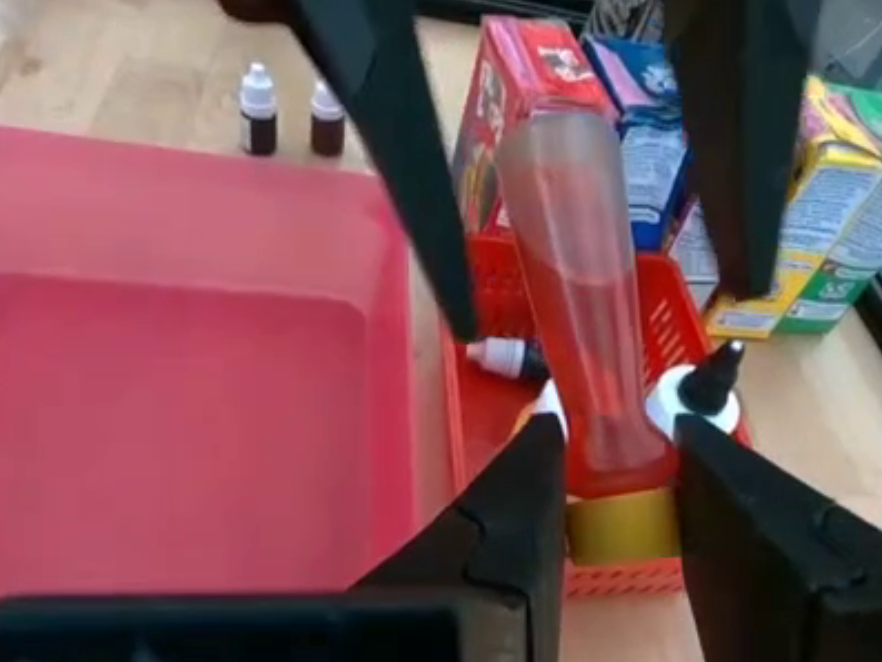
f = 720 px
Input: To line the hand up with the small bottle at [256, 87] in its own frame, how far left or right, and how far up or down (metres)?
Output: left: 0.159, up: 0.039
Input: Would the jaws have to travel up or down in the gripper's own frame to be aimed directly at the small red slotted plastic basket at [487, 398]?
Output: down
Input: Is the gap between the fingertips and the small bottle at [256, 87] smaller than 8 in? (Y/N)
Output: N
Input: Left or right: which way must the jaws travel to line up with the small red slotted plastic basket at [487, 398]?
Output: left
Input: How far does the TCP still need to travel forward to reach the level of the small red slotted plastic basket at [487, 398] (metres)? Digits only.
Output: 0.194
